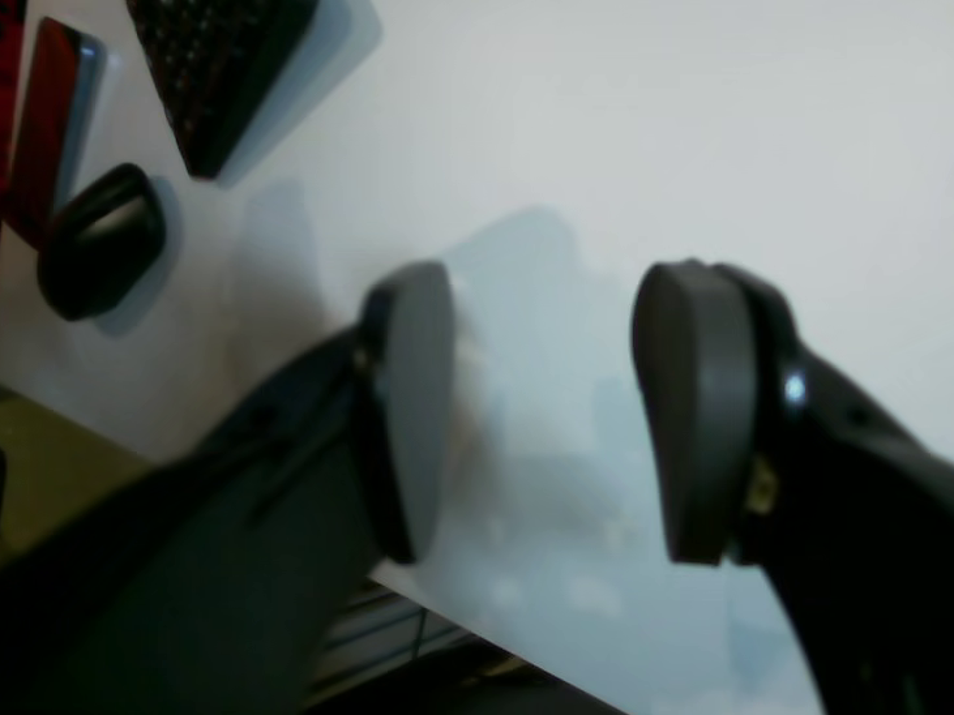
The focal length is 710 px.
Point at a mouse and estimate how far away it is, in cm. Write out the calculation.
Pixel: (105, 236)
Edges: (64, 206), (137, 279)
Apparent size = √((137 − 64)² + (279 − 206)²) = 103 px
Actual size ≈ 5.7 cm
Distance from the camera = focal length × actual size ÷ apparent size = 710 × 5.7 ÷ 103 = 39.3 cm
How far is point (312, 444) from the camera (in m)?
0.082
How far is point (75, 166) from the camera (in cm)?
45.9
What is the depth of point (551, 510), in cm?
26.3
